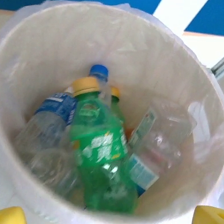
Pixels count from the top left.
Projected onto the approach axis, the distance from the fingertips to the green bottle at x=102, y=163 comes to 13 cm.
